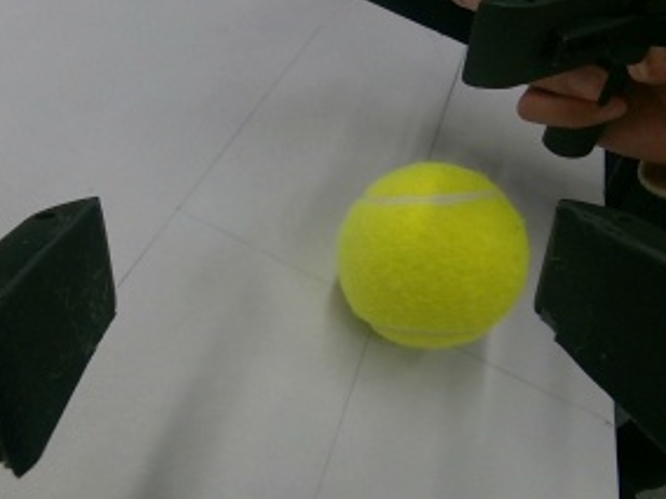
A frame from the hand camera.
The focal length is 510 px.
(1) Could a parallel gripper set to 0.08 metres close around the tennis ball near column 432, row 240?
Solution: Yes.
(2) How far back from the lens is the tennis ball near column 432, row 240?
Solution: 15.5 centimetres.
